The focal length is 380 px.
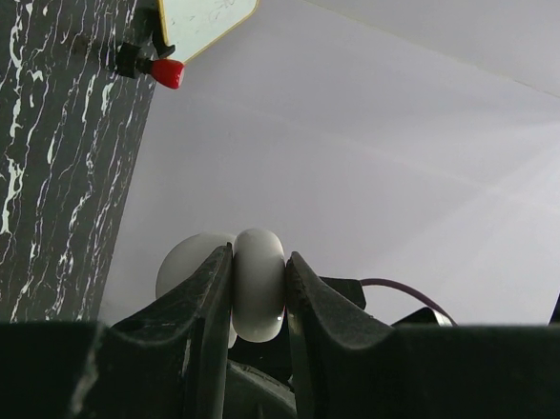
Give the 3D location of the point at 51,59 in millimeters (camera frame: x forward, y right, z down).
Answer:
(294, -187, -123)

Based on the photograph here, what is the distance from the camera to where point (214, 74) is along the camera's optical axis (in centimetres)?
71.7

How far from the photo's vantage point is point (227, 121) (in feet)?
2.39

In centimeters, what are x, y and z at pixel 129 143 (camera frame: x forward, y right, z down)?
(59.8, -24.6, -10.8)

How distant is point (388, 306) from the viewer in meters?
0.80

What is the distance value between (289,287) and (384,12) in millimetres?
747

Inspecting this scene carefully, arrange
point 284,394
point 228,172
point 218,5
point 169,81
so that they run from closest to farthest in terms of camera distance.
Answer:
point 284,394
point 169,81
point 218,5
point 228,172

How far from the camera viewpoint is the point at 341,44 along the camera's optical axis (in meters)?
0.75

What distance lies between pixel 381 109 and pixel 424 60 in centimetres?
13.6

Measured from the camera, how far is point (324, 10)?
0.74 metres

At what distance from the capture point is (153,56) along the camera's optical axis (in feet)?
1.92

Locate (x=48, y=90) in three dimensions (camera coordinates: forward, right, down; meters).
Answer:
(0.302, -0.194, -0.100)

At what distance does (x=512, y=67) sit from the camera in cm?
77.7

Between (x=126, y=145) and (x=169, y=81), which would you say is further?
(x=126, y=145)

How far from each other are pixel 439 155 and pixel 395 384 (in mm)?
830

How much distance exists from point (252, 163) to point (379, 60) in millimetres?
332

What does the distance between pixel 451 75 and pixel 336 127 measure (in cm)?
26.9

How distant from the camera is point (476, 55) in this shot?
0.77m

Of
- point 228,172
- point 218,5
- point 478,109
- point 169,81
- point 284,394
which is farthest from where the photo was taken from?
point 478,109

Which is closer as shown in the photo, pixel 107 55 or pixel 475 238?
pixel 107 55

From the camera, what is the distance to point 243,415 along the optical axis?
0.18 m

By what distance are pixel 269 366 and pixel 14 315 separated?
27.2 centimetres
